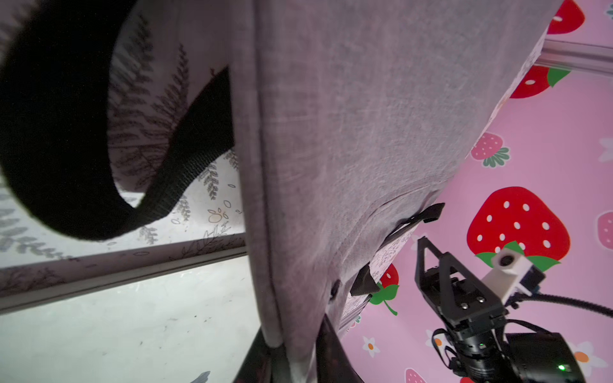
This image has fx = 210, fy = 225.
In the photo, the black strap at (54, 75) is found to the left of the gripper.
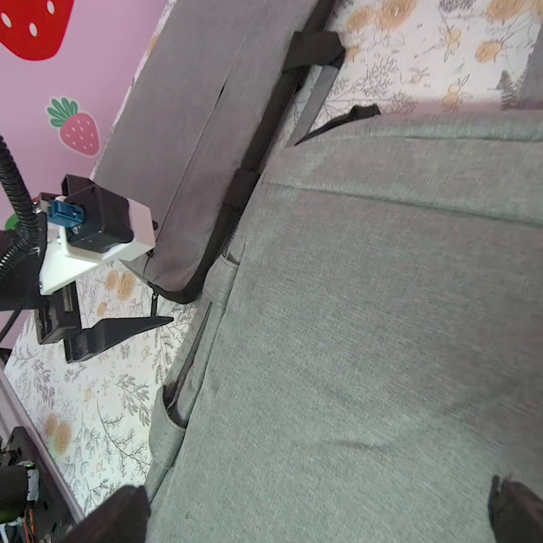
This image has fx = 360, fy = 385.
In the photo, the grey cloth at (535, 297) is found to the right of the gripper.
